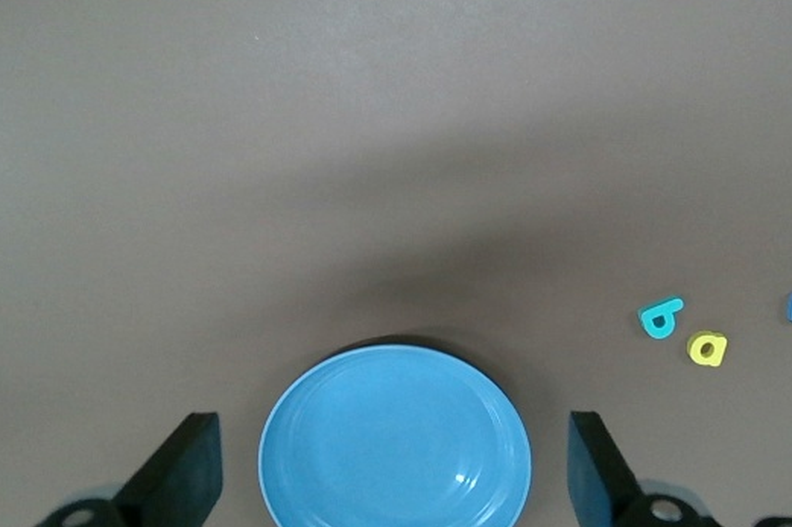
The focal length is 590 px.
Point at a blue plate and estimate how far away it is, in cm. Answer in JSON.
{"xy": [396, 450], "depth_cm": 44.3}
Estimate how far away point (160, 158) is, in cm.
40.3
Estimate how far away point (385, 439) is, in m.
0.442
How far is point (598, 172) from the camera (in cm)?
40.6
